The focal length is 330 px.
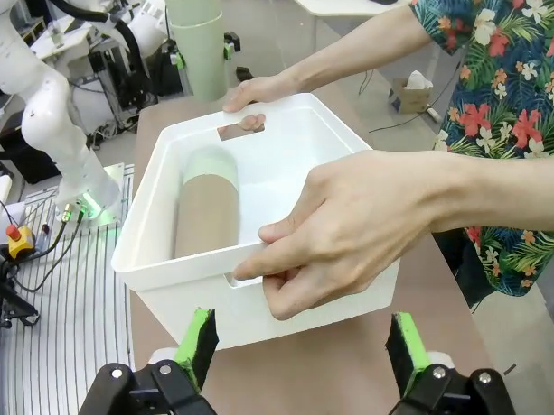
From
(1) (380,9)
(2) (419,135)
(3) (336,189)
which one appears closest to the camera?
(3) (336,189)

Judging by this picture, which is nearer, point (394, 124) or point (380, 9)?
point (380, 9)

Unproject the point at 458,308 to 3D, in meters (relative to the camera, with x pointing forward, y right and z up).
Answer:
(0.512, 0.333, -0.182)

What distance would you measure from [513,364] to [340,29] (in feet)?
12.087

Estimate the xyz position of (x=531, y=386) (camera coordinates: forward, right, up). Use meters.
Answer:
(1.079, 1.275, -0.881)

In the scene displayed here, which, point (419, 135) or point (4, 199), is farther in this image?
point (419, 135)

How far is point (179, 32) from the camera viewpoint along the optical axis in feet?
1.503

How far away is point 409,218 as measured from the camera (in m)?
0.186

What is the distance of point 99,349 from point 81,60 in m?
2.185

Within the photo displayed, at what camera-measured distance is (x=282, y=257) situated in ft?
0.657

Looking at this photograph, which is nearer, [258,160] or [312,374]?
[312,374]

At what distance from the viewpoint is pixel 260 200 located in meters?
0.525

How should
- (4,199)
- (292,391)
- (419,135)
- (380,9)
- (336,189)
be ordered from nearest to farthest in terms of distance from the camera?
(336,189) → (292,391) → (4,199) → (380,9) → (419,135)

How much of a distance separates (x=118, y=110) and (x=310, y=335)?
89.81 inches

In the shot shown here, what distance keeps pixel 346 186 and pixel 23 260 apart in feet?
3.205

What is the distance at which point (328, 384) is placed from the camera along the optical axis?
452 millimetres

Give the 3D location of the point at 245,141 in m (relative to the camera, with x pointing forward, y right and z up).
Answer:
(0.525, -0.052, 0.109)

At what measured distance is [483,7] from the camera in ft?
1.275

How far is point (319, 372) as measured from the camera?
0.466 metres

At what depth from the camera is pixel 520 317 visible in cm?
132.0

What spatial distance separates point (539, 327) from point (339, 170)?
1866 millimetres

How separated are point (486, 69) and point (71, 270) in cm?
103.5

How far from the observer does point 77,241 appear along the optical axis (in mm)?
803
